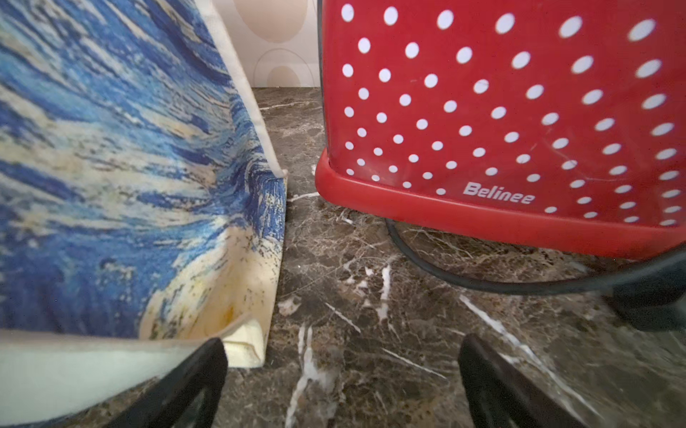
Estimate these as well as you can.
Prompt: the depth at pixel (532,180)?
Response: around 14.8 cm

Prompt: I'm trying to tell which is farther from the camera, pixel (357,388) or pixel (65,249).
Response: pixel (357,388)

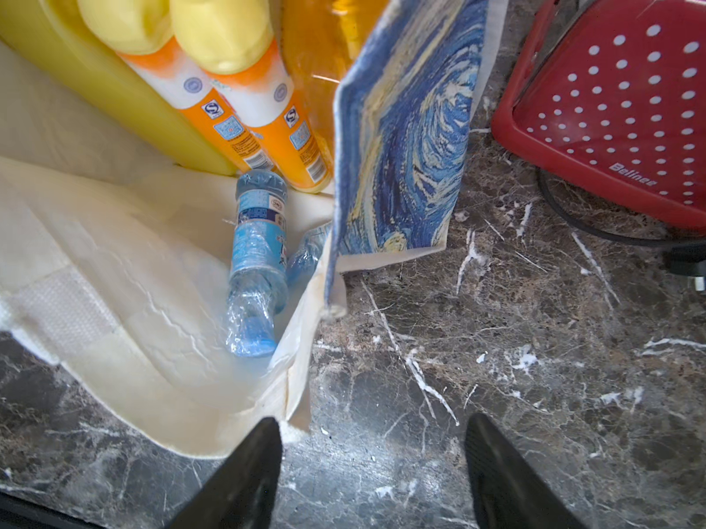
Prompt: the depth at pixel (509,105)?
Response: around 30.3 cm

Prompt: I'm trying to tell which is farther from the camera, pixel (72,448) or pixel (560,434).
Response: pixel (72,448)

